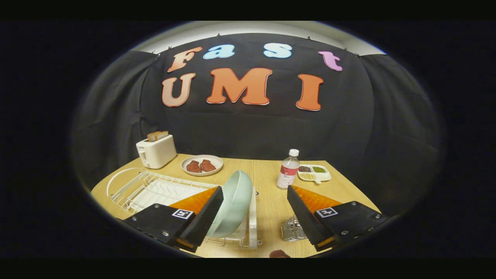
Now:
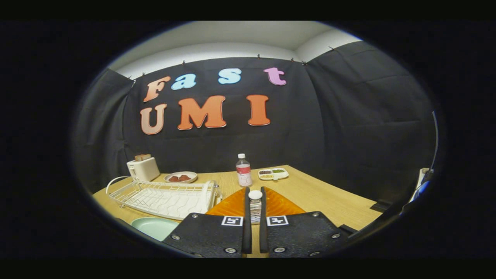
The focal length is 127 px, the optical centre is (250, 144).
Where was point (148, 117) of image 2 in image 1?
[171, 87]
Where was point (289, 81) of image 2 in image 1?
[345, 70]
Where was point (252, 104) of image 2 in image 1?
[304, 84]
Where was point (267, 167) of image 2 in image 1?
[306, 160]
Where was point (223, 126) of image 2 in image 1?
[265, 104]
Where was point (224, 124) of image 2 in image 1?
[266, 101]
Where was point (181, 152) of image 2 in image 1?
[207, 130]
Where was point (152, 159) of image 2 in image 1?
[170, 137]
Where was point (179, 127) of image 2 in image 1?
[208, 99]
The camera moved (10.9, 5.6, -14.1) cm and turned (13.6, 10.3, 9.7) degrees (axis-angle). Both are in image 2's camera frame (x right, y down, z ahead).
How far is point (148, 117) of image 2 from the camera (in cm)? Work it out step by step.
Match in image 1: (171, 87)
Lens distortion: too large to triangulate
Depth by eye ≈ 72.0 cm
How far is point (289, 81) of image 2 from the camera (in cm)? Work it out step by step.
Match in image 1: (345, 70)
Lens distortion: too large to triangulate
Depth by eye ≈ 85.9 cm
